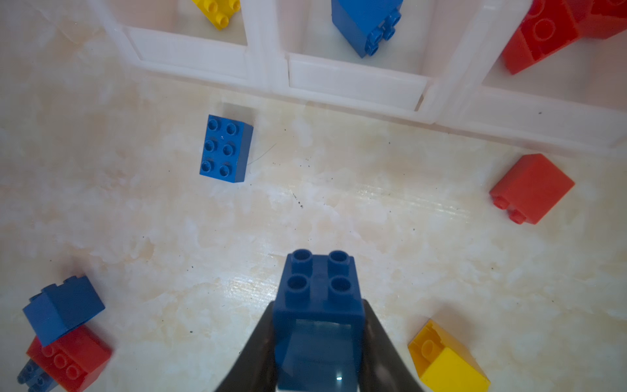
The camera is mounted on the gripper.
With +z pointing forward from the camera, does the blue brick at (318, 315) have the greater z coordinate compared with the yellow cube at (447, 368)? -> no
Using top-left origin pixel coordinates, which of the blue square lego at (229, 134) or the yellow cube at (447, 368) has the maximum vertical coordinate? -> the yellow cube
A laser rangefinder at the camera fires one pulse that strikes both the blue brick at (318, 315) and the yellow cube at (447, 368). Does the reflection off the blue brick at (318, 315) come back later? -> no
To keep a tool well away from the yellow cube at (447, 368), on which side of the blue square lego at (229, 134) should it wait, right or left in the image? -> left
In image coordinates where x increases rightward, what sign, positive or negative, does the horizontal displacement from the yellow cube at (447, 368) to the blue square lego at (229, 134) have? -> negative
